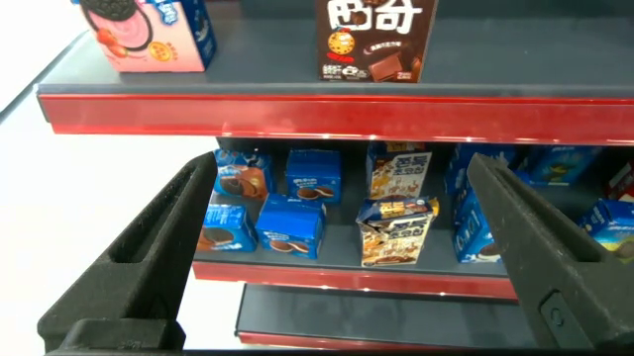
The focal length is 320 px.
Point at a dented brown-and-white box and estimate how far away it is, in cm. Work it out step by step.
Location: (397, 229)
Edges: (360, 233), (427, 230)
Apparent span = √((427 − 360)² + (233 − 230)²) = 67 px
Actual span ≈ 10.7 cm
Depth = focal length × actual span / apparent span = 320 × 10.7 / 67 = 51.1 cm
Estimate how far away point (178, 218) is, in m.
0.094
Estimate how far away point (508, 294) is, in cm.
58.4
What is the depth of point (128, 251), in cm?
8.3
